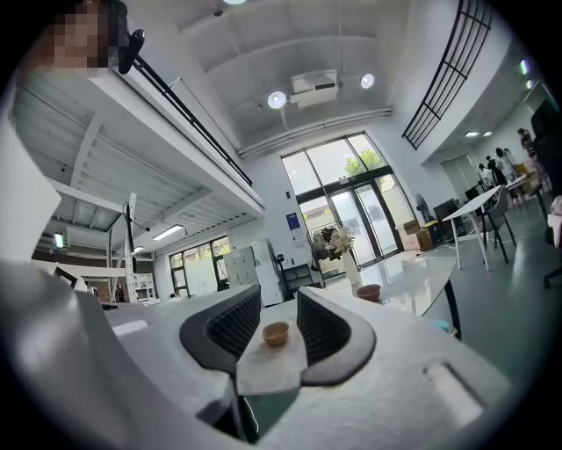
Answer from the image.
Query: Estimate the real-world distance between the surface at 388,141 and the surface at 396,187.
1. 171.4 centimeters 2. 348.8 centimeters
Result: 1.
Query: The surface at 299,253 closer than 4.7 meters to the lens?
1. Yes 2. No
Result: 1.
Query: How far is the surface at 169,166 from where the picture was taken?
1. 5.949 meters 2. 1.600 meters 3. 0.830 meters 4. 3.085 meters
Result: 2.
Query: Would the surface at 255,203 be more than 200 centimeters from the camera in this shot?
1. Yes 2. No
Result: 1.
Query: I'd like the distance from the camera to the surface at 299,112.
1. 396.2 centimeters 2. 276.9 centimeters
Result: 1.
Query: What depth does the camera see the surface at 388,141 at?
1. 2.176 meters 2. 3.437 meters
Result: 2.
